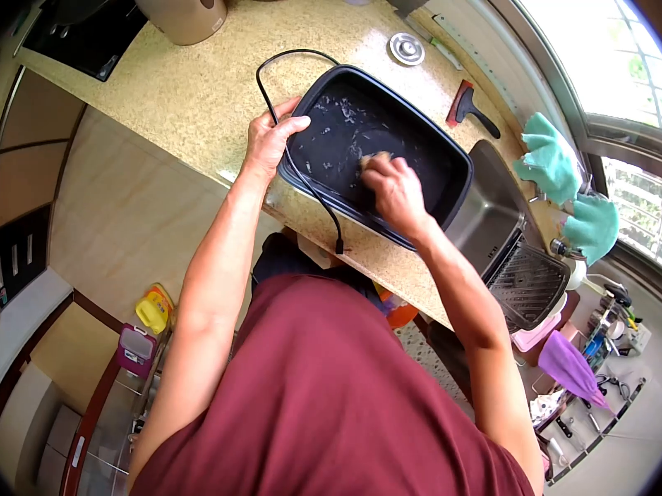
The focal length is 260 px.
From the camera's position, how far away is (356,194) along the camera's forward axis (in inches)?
18.81

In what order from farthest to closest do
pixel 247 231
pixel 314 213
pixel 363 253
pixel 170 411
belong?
pixel 363 253 → pixel 314 213 → pixel 247 231 → pixel 170 411

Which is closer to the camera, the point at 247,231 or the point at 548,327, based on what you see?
the point at 247,231

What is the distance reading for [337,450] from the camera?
0.153 metres

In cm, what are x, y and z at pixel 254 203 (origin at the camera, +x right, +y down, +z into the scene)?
(-10.9, -6.5, 35.1)

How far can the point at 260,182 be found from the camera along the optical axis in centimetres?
35.3

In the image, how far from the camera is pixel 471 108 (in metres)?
0.481

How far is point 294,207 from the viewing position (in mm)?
523

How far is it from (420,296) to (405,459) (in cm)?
55.8

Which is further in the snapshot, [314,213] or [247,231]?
[314,213]

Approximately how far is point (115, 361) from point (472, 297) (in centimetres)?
179.4

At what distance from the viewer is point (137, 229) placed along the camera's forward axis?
1196 millimetres

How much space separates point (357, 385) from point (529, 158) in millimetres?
528

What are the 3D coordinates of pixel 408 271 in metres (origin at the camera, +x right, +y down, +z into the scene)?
(0.197, 0.058, 0.629)

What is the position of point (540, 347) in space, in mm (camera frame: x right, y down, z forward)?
(799, 367, 668)

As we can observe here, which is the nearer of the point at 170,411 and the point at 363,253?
the point at 170,411

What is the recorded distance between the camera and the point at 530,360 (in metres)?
0.711

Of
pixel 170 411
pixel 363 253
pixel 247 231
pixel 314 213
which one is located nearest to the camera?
pixel 170 411

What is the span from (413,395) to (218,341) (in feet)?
0.765

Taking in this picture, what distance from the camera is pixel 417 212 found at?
389 mm

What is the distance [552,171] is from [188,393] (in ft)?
2.275

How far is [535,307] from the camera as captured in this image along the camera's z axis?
0.522 meters

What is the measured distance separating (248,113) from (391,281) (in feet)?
1.670
